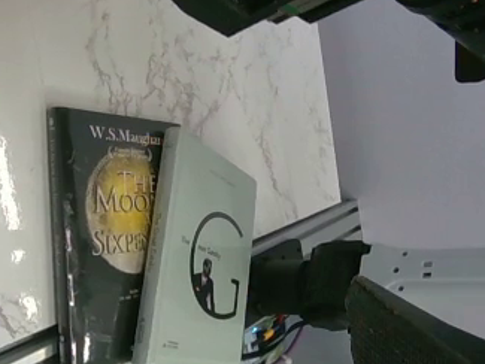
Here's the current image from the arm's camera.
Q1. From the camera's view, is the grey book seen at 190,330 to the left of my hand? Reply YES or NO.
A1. NO

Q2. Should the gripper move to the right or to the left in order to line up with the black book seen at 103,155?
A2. left

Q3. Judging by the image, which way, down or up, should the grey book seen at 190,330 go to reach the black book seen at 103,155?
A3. up

